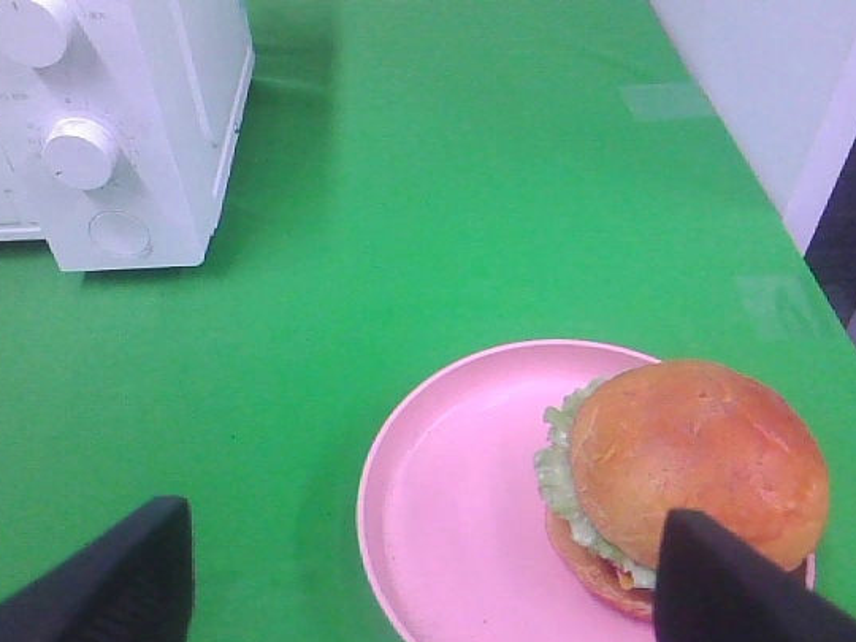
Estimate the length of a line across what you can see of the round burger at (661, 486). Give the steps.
Actual span ≈ 12.2 cm
Edges: (547, 524), (814, 436)
Span in the image = √((814 - 547)² + (524 - 436)²) = 281 px
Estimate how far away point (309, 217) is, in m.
0.57
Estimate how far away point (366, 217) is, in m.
0.57
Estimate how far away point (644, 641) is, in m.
0.36
